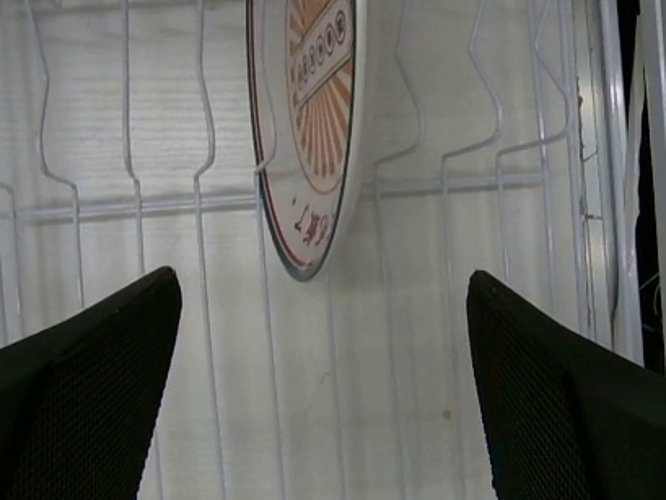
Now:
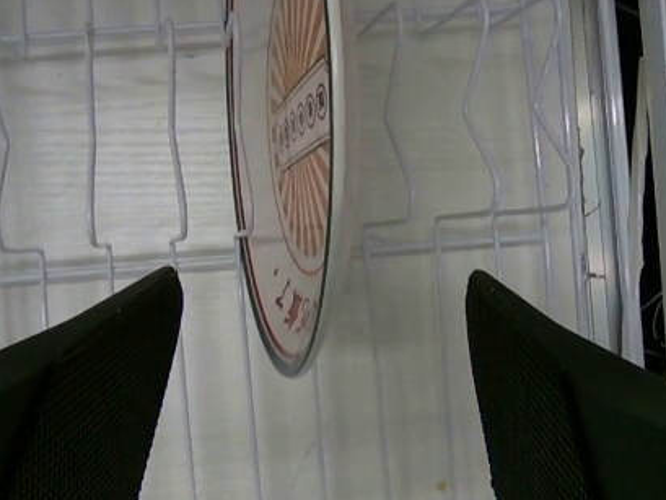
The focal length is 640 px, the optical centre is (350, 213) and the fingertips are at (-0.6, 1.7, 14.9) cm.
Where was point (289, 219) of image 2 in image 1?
[307, 150]
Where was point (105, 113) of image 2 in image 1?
[134, 60]
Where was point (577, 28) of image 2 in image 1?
out of view
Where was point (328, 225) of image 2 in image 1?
[347, 142]
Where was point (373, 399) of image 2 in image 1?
[383, 333]
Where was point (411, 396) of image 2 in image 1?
[419, 330]
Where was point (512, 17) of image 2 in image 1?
out of view
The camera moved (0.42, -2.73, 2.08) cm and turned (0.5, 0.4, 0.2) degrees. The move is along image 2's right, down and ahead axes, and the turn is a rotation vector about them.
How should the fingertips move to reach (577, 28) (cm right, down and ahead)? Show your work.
Match in image 1: out of view, so can't triangulate
Estimated depth: about 32.2 cm
Right of the camera = (x - centre x) * depth / focal length = (577 - 350) * 32.2 / 640 = 11.4 cm
Down from the camera = (y - centre y) * depth / focal length = (28 - 213) * 32.2 / 640 = -9.3 cm
From the fingertips = (right, down, depth) - fingertips = (11.4, -9.3, 32.2) - (-0.6, 1.7, 14.9) = (12.0, -11.0, 17.3) cm
Would closing now pinch that exact spot? no
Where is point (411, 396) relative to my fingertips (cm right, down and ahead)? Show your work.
Match in image 1: (419, 330)
Lens distortion: small
With the camera's turn undone = (419, 330) rotated by (-0.5, -0.4, -0.2) degrees = (415, 335)
Parallax in y = 335 - 396 = -61 px
Pixels from centre = 335 - 213 = 122 px
Depth = (focal length * move down - pixels from centre * move ahead) / parallax = (640 * (-2.73) - 122 * 2.08) / (-61) = (-1747.2 - 253.76) / (-61) = -2000.96 / (-61) = 32.8 cm
Right of the camera = (x - centre x) * depth / focal length = (411 - 350) * 32.8 / 640 = 3.1 cm
Down from the camera = (y - centre y) * depth / focal length = (396 - 213) * 32.8 / 640 = 9.4 cm
From the fingertips = (right, down, depth) - fingertips = (3.1, 9.4, 32.8) - (-0.6, 1.7, 14.9) = (3.7, 7.7, 17.9) cm
Would closing now pinch that exact spot? no
